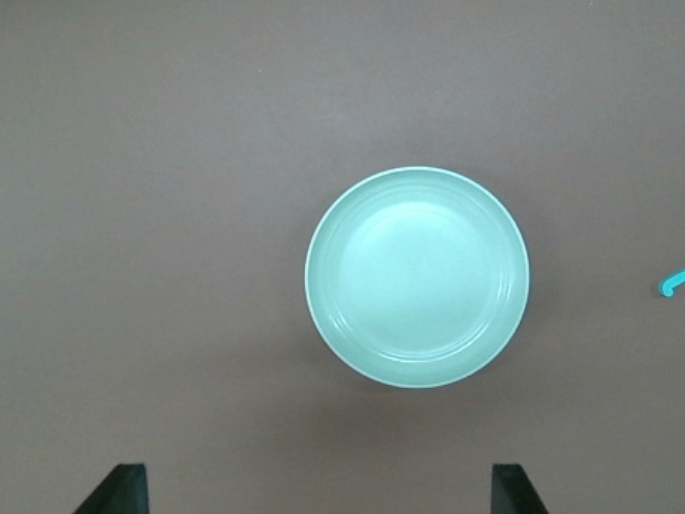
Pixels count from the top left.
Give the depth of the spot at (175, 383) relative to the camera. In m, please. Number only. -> 0.562
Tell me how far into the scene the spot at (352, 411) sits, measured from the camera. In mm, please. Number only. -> 554
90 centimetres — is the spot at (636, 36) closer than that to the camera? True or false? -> True.
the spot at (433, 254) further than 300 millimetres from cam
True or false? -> True.
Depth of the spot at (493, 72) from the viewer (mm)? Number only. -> 517
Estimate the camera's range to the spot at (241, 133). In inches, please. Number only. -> 21.1
